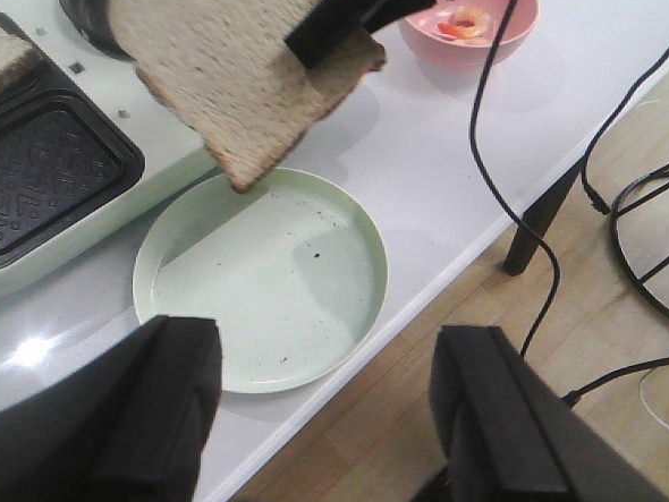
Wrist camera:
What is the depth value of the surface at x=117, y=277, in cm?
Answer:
42.1
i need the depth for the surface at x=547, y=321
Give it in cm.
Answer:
128.7
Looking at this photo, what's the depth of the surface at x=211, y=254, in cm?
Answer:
42.8
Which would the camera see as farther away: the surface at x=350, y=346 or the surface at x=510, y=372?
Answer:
surface at x=350, y=346
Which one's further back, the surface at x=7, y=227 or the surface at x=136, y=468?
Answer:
surface at x=7, y=227
